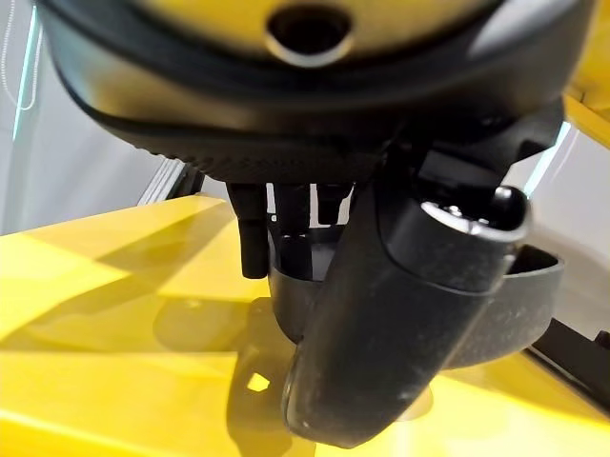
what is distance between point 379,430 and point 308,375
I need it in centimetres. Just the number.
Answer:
2.4
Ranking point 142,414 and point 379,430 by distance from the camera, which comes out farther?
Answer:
point 142,414
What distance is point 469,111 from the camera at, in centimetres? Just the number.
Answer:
5.0
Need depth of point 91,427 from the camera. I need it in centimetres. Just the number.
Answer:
9.9
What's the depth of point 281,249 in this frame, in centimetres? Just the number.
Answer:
14.5
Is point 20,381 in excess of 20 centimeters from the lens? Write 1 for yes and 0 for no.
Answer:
0
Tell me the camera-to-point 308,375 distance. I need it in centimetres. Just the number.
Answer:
7.8
